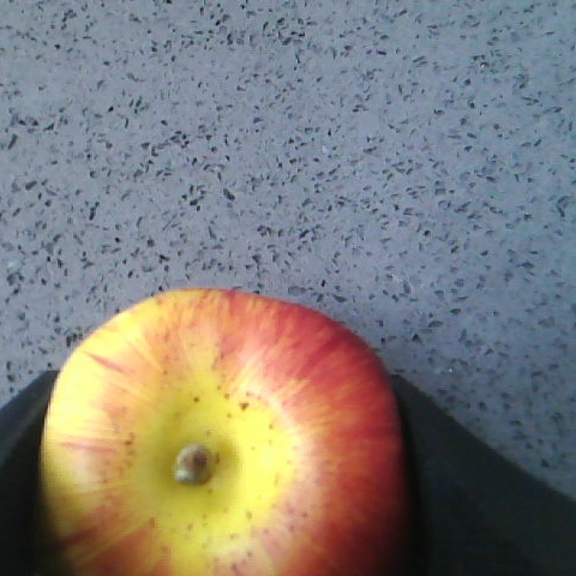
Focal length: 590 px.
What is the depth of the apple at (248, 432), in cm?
9.9
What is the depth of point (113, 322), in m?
0.11
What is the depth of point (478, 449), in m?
0.09
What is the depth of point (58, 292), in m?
0.17
